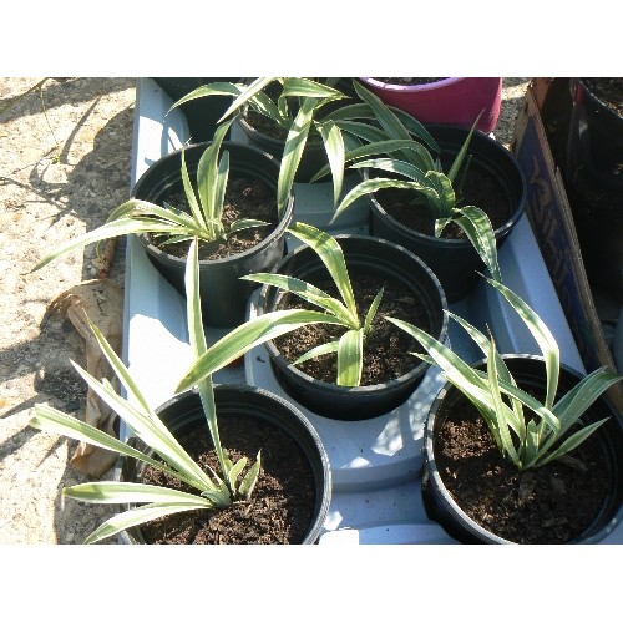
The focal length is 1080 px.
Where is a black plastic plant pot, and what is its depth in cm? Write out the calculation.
Position in the image: (242, 408)
Edge pixels: (130, 440), (324, 450)
Size in the image = √((324 - 130)² + (450 - 440)²) = 194 px
Physical size ≈ 12.9 cm
Depth = focal length · physical size / size in the image = 1080 · 12.9 / 194 = 71.8 cm
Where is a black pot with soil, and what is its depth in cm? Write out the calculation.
Position in the image: (278, 480)
Edge pixels: (116, 477), (328, 467)
Size in the image = √((328 - 116)² + (477 - 467)²) = 212 px
Physical size ≈ 13.8 cm
Depth = focal length · physical size / size in the image = 1080 · 13.8 / 212 = 70.3 cm
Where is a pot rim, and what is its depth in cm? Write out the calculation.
Position in the image: (295, 413)
Edge pixels: (156, 410), (330, 470)
Size in the image = √((330 - 156)² + (470 - 410)²) = 184 px
Physical size ≈ 11.6 cm
Depth = focal length · physical size / size in the image = 1080 · 11.6 / 184 = 68.1 cm
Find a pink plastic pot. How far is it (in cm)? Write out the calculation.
Position in the image: (446, 100)
Edge pixels: (359, 79), (500, 105)
Size in the image = √((500 - 359)² + (105 - 79)²) = 143 px
Physical size ≈ 11.7 cm
Depth = focal length · physical size / size in the image = 1080 · 11.7 / 143 = 88.4 cm
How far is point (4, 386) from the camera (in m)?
0.92
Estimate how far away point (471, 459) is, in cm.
71.8
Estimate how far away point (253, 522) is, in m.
0.69
